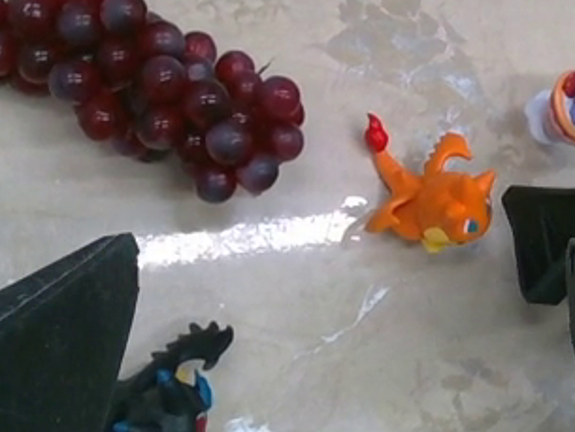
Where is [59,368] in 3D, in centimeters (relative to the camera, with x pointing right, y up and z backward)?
(-3.4, -2.3, -11.9)

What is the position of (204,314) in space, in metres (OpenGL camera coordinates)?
(-0.039, -0.047, -0.376)

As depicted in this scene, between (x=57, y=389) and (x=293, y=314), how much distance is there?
273 millimetres

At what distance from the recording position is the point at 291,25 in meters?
0.424

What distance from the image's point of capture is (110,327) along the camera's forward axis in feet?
0.457

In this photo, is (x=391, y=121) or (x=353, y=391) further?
(x=391, y=121)

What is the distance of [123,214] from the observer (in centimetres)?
37.5

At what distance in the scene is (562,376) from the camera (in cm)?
42.6

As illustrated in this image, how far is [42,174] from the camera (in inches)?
14.49

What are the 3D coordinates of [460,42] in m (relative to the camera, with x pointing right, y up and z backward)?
(0.111, 0.111, -0.457)

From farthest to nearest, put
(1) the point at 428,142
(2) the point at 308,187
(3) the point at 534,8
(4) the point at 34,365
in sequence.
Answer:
1. (3) the point at 534,8
2. (1) the point at 428,142
3. (2) the point at 308,187
4. (4) the point at 34,365

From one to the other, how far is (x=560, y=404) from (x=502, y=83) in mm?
199

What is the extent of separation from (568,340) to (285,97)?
23.0 centimetres

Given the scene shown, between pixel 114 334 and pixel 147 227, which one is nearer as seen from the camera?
pixel 114 334

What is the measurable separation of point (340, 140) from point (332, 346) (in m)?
0.113

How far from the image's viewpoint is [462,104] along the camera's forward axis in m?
0.447

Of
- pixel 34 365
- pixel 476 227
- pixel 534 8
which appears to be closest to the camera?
pixel 34 365

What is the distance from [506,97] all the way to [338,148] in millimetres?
125

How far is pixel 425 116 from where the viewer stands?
0.438 metres

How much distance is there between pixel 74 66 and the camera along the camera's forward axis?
32.9 centimetres

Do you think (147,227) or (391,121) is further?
(391,121)

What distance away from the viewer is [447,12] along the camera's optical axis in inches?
18.08

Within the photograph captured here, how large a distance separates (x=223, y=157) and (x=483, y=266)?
18.0 cm
